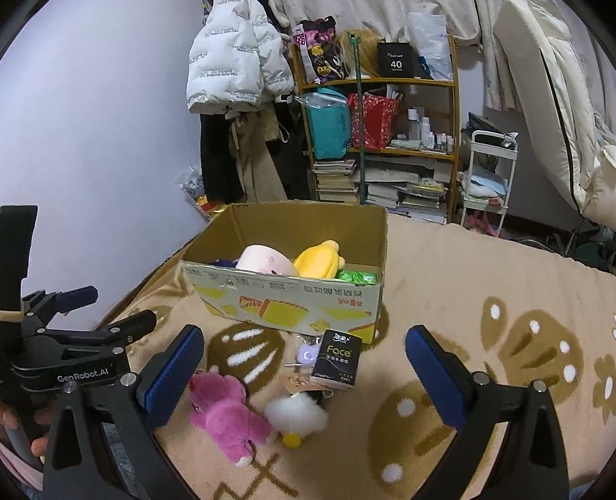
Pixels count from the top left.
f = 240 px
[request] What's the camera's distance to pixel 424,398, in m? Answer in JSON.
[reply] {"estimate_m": 0.210}
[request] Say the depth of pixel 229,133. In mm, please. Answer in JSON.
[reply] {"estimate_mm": 993}
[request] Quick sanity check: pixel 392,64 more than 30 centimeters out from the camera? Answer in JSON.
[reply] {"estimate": true}
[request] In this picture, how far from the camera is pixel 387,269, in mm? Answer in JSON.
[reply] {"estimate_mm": 385}
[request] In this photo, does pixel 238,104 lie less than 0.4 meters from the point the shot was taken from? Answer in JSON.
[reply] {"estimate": false}
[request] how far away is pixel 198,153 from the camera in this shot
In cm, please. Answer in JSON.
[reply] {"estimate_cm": 118.4}
